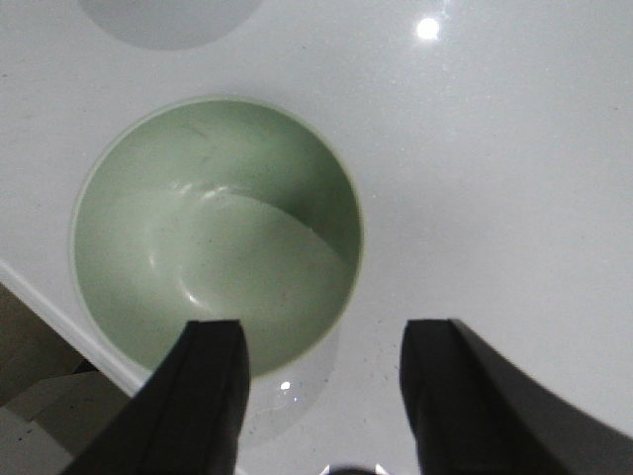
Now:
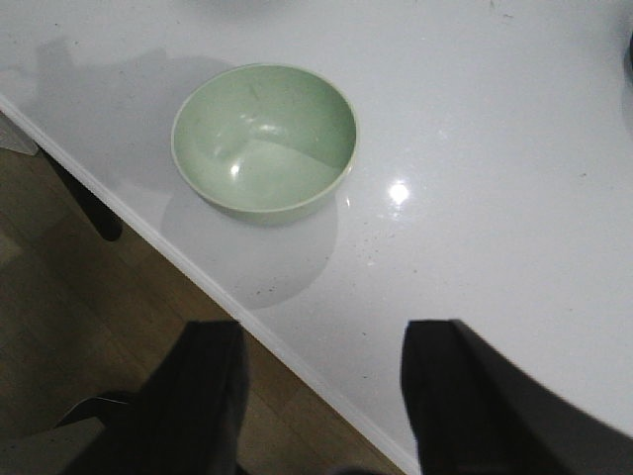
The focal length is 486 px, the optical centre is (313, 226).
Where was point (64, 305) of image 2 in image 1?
hidden
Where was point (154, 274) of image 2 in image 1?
hidden
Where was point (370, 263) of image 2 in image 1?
[384, 388]
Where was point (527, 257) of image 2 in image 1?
[610, 367]
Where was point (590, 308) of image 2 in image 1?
out of view
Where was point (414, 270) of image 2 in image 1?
hidden
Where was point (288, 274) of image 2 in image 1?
[271, 411]
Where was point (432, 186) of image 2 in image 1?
[474, 253]
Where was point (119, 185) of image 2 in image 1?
[24, 279]
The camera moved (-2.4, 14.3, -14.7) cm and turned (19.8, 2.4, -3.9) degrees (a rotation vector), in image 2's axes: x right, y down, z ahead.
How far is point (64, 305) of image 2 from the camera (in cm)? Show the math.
Match in image 1: hidden, so can't triangulate
Estimated depth ≈ 112.2 cm
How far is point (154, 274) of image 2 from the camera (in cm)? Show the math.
Match in image 1: hidden, so can't triangulate
Estimated depth ≈ 115.9 cm
